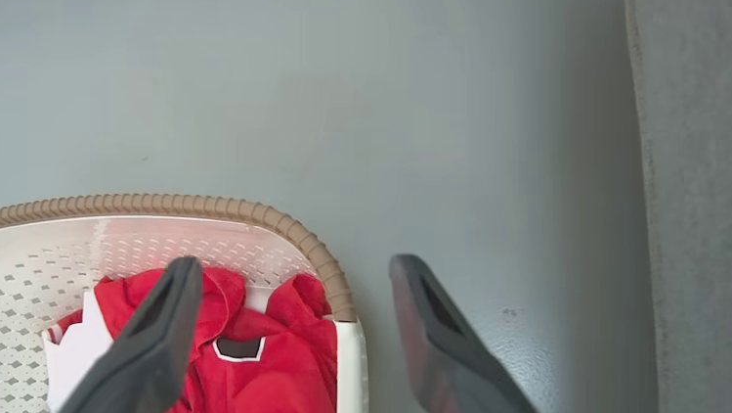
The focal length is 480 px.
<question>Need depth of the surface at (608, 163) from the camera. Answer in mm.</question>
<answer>346 millimeters</answer>
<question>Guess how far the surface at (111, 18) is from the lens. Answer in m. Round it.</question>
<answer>0.49 meters</answer>
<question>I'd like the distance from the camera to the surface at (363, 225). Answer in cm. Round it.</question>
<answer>36 centimeters</answer>
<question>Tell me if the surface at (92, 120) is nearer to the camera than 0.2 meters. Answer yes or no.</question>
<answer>no</answer>
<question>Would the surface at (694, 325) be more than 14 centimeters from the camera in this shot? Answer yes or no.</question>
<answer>yes</answer>
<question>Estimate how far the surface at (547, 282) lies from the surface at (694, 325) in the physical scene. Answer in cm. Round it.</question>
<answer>16 centimeters</answer>
